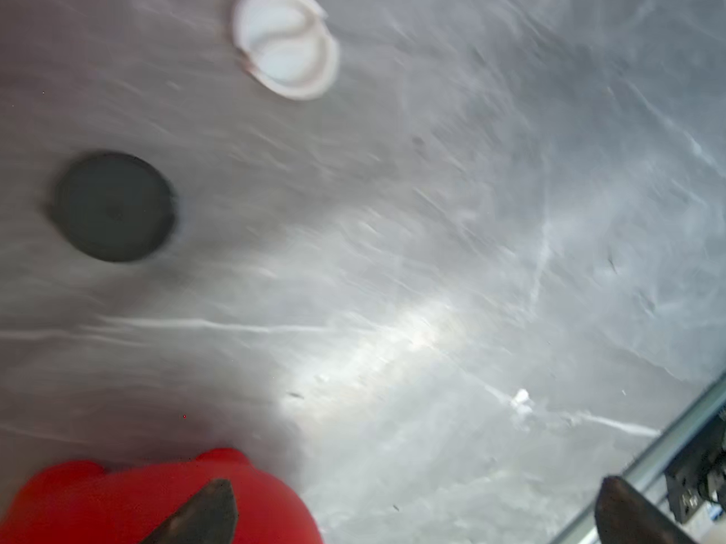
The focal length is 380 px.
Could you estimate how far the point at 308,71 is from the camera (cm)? 15.6 cm
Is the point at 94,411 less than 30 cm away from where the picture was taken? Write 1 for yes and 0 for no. 1
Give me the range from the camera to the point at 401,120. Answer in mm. 177 mm
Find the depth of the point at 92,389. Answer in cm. 15.4 cm
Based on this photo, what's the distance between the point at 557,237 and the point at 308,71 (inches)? 6.4 in
